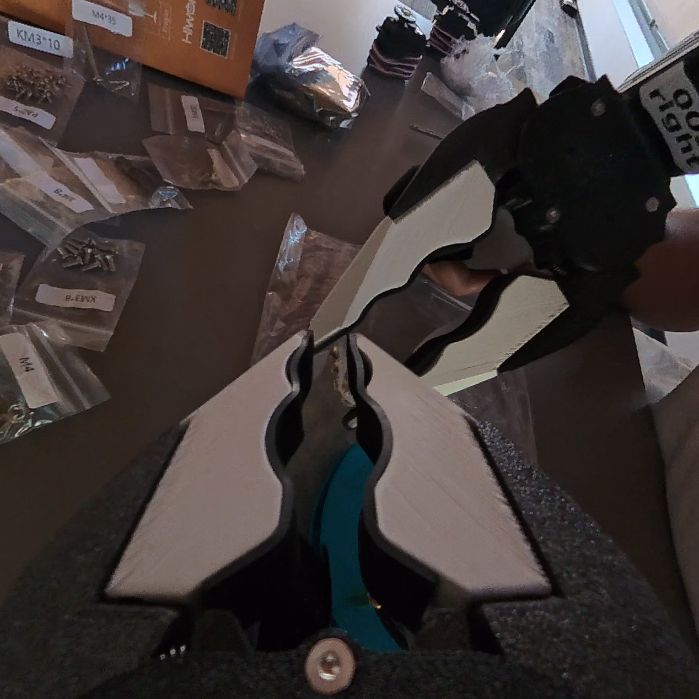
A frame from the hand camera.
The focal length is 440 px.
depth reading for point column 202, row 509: 73mm
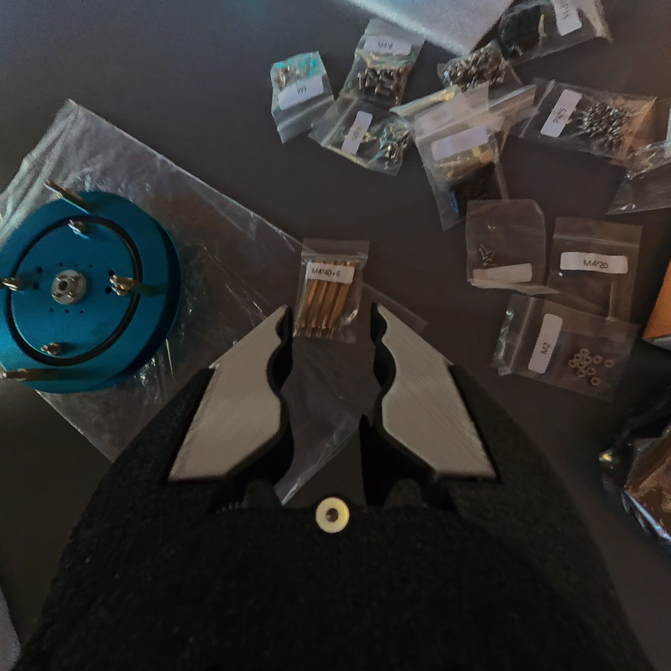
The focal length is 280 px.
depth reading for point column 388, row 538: 48mm
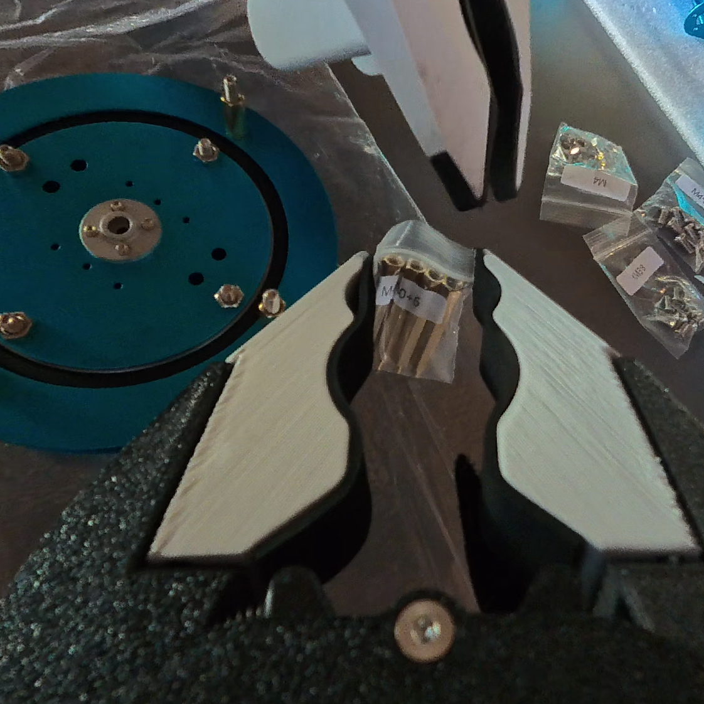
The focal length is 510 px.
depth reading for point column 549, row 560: 67mm
